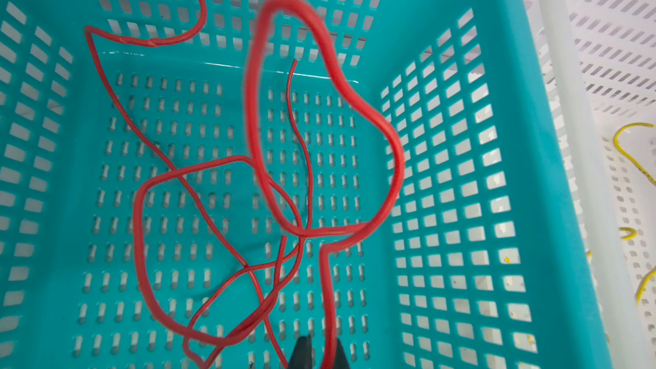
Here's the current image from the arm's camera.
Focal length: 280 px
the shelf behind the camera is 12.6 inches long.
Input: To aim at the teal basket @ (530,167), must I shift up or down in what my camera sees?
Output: up
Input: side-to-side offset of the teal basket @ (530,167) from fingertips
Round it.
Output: right 3 in
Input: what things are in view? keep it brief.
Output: teal basket, red wires, white basket, yellow wire pieces, dark gripper tips
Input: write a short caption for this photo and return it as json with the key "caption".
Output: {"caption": "red wires lying in a teal slotted basket, with a white basket alongside"}
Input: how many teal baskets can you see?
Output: there is one teal basket.
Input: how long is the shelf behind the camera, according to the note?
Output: the note says the shelf is 12.6 inches long.
